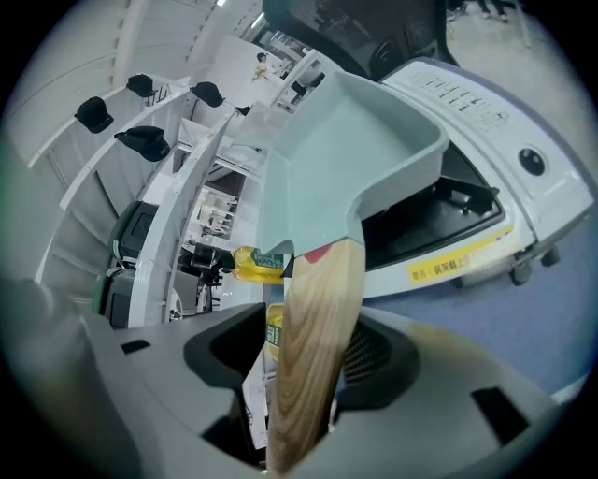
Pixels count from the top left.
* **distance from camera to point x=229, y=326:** 56 mm
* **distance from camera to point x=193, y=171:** 519 mm
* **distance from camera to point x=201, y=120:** 2580 mm
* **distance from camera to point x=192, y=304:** 928 mm
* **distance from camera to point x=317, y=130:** 172 mm
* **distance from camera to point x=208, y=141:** 572 mm
